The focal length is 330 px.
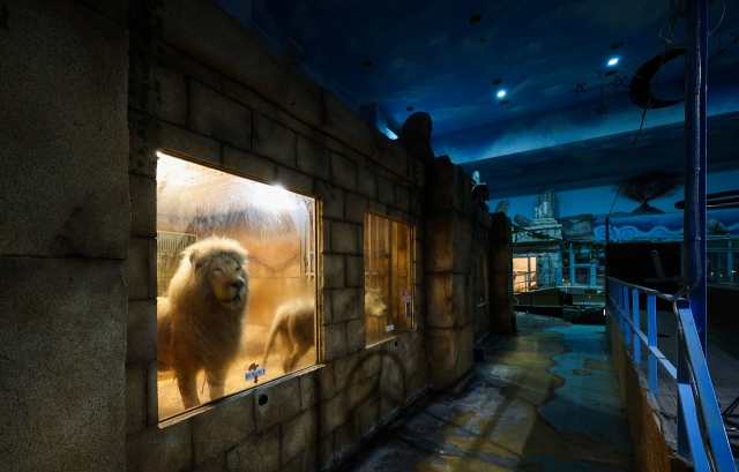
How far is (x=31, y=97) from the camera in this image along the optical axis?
1.36 meters

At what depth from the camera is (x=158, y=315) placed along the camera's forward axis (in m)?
2.29

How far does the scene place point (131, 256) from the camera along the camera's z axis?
1924 mm

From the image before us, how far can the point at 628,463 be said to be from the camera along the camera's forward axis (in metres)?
3.62

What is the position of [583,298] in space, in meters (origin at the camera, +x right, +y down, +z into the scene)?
(12.11, 3.52, 18.58)

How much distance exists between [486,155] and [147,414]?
18.6 m

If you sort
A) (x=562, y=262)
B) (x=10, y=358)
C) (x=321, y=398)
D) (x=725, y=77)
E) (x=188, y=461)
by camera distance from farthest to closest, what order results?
(x=562, y=262), (x=725, y=77), (x=321, y=398), (x=188, y=461), (x=10, y=358)

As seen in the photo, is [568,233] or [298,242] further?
[568,233]

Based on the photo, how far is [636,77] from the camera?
1268 centimetres

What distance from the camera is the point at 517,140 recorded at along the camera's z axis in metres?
17.1

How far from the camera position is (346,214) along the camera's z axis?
393cm

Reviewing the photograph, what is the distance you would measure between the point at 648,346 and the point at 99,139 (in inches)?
177

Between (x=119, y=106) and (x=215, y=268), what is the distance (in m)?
1.35

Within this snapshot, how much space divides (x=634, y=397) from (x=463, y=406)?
7.26ft

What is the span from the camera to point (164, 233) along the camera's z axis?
230 centimetres

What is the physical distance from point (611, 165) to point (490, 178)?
7205mm

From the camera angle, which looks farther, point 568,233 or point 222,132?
point 568,233

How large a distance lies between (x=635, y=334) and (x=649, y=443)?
144 cm

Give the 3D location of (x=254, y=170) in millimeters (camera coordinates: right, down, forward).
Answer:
(-967, -554, 2768)

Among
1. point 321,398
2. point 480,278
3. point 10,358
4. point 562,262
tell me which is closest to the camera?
point 10,358

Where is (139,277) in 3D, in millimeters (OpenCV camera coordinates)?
(-1373, 248, 1959)

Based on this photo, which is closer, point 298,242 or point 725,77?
point 298,242

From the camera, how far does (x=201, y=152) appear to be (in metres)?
2.35
